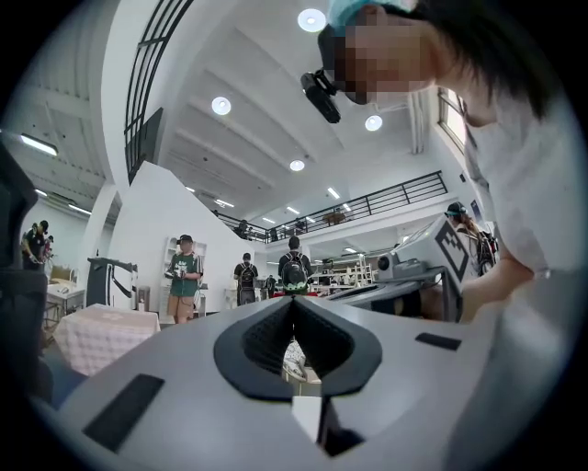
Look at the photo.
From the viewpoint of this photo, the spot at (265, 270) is 637.9 centimeters away.
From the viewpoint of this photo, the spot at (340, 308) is 7.9 centimeters away.
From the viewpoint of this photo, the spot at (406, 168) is 361.0 centimeters away.
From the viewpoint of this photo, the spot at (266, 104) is 325.0 centimeters away.
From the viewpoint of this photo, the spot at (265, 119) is 367.7 centimeters away.
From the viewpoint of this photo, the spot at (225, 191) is 636.2 centimeters away.
